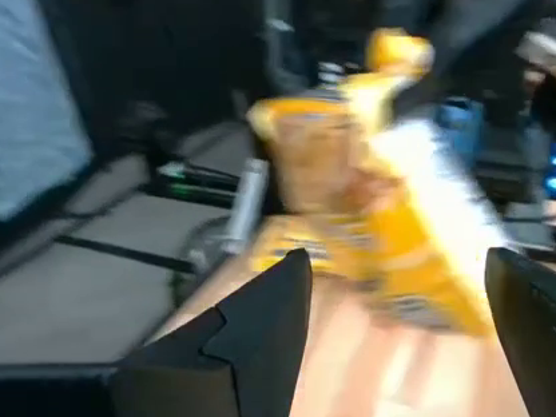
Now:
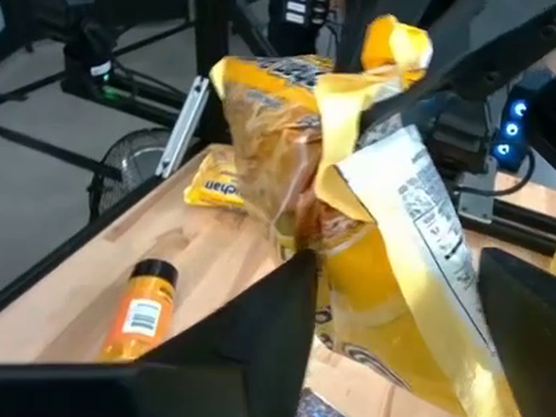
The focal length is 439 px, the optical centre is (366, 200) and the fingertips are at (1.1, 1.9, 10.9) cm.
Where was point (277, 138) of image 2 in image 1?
[323, 141]
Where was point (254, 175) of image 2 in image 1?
[308, 178]
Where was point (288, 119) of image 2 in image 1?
[329, 122]
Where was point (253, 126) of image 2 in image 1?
[300, 136]
